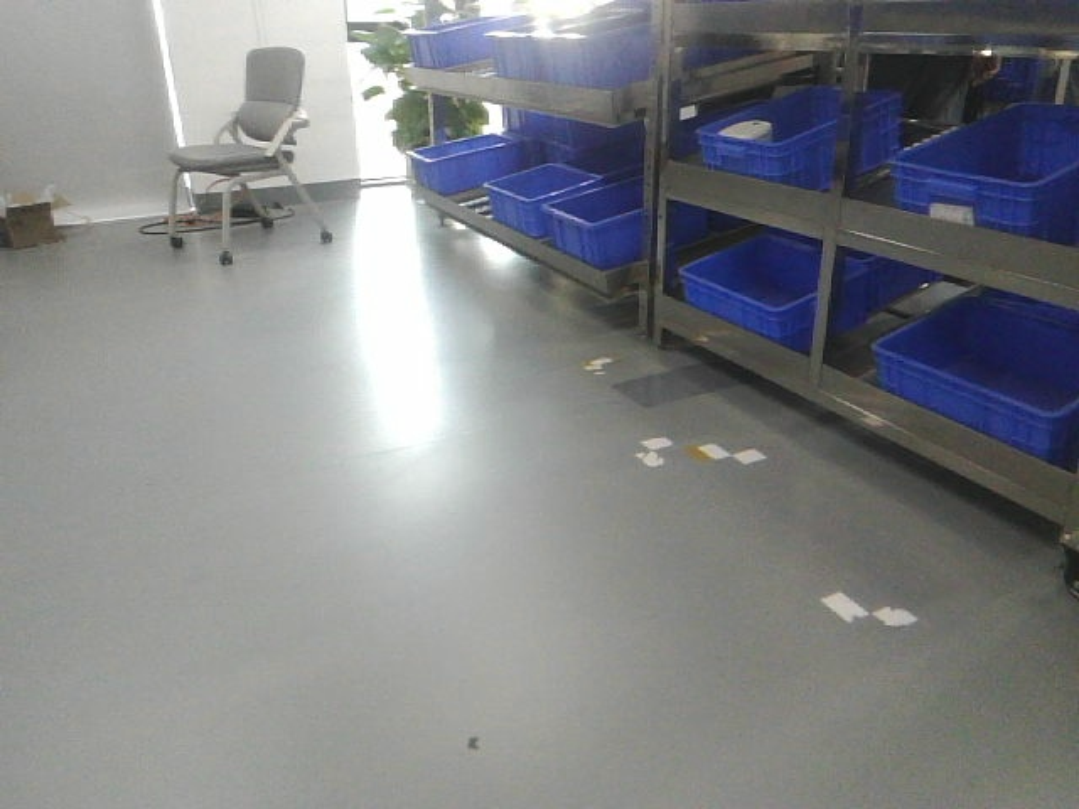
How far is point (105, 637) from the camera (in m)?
1.437
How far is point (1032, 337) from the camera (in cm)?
180.6
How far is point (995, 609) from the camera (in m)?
1.480
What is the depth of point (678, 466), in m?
1.939
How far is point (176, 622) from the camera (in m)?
1.494
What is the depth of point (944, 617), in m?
1.432
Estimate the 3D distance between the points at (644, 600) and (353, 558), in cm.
58.1
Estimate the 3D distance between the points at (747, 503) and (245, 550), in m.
1.071
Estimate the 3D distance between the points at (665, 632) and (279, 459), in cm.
106.3
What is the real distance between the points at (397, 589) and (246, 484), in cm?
60.0
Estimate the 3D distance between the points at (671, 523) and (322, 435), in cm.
96.2
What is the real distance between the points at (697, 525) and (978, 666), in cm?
57.8
